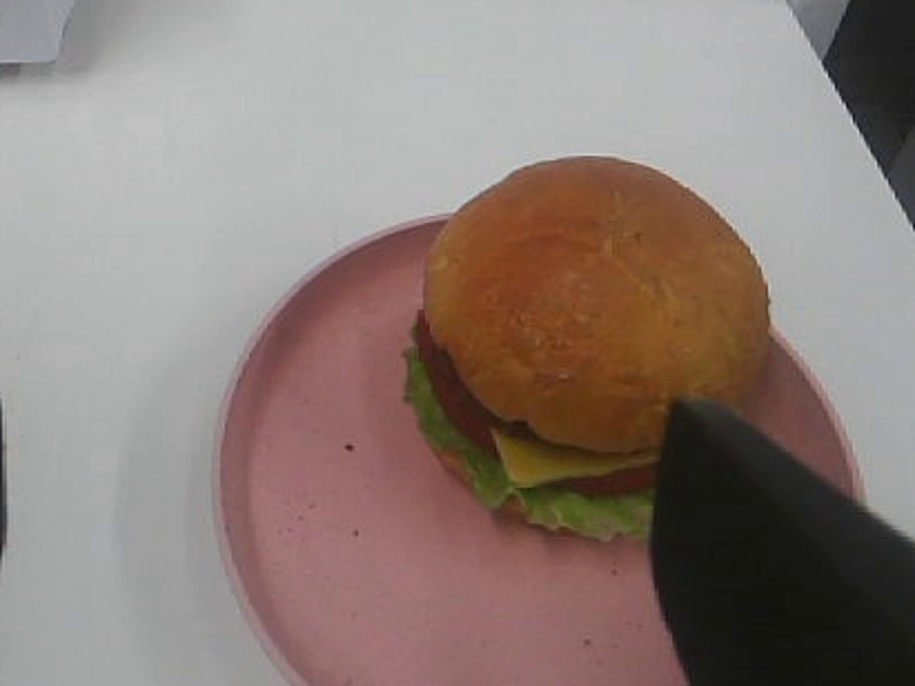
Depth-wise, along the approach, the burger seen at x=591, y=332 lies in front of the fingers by 0.176 m.
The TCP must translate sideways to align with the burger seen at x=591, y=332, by 0.074 m right.
